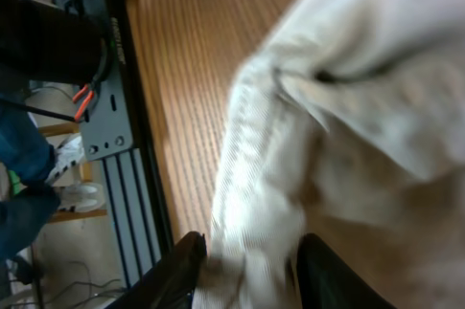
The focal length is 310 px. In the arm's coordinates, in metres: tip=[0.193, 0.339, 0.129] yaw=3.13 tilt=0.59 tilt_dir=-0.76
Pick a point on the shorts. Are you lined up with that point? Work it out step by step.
Shorts: pixel (406, 89)
Where the gripper would land: (249, 249)
Offset right in the image ≈ 0.042 m
Offset up in the image ≈ 0.058 m
Image right, in the arm's axes = (cos(yaw), sin(yaw)) = (cos(3.13), sin(3.13)) = (-1.000, 0.012)
Image up, in the arm's axes = (-sin(yaw), cos(yaw)) = (-0.012, -1.000)
Move = offset right × image right + offset up × image up = 0.042 × (-1.000, 0.012) + 0.058 × (-0.012, -1.000) = (-0.043, -0.057) m
New position = tip + move = (0.193, 0.339) + (-0.043, -0.057) = (0.150, 0.282) m
Distance to move = √((-0.043)² + (-0.057)²) = 0.071 m
Lined up (within 0.02 m)? 0.071 ≥ 0.02, so no
